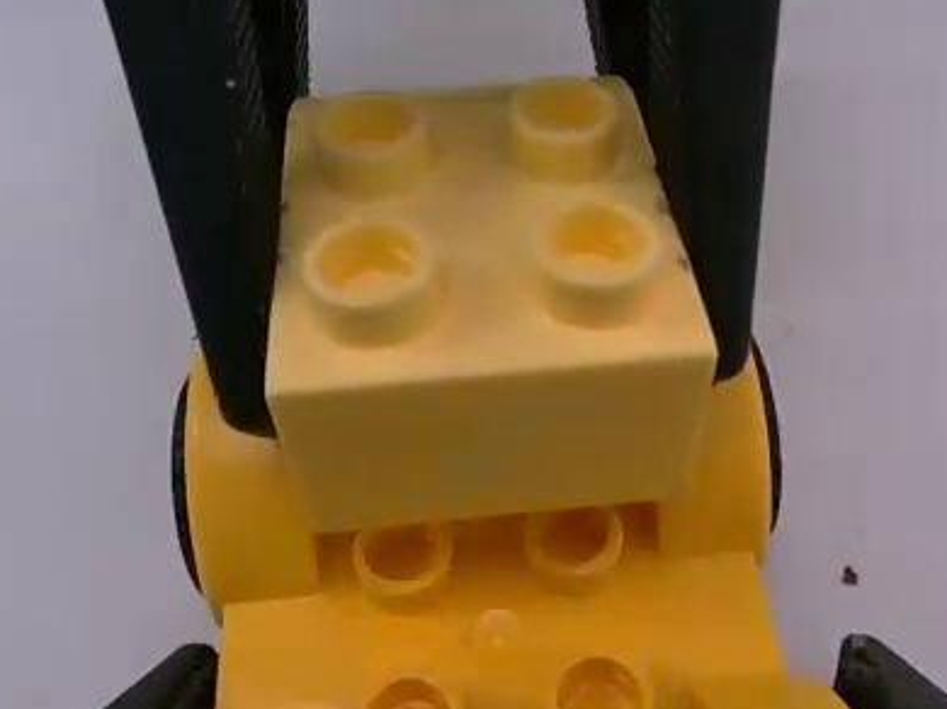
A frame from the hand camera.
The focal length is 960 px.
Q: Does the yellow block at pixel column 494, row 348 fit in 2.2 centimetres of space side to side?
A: no
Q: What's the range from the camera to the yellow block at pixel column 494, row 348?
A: approximately 7.0 centimetres
